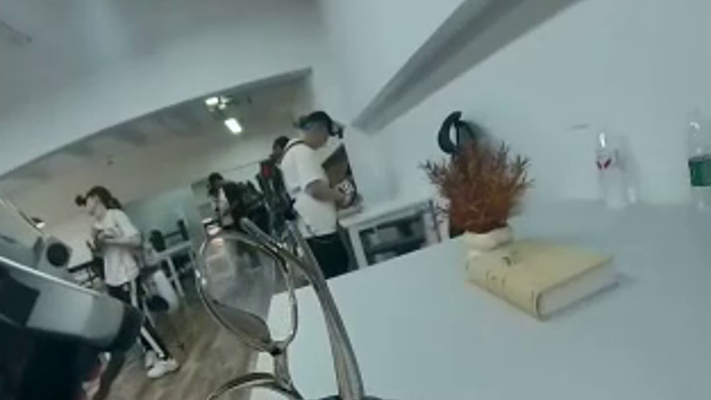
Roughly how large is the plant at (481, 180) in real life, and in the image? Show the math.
Real size ≈ 16.7 cm
Edges: (467, 147), (501, 226)
Apparent size = √((501 − 467)² + (226 − 147)²) = 86 px
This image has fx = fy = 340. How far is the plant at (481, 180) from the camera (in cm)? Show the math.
Depth = focal length × real size / apparent size = 340 × 16.7 / 86 = 66.0 cm
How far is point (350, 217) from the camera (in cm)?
221.1
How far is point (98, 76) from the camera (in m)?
2.55
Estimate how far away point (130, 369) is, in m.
2.54
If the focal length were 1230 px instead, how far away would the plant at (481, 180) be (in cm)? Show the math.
Depth = focal length × real size / apparent size = 1230 × 16.7 / 86 = 238.8 cm
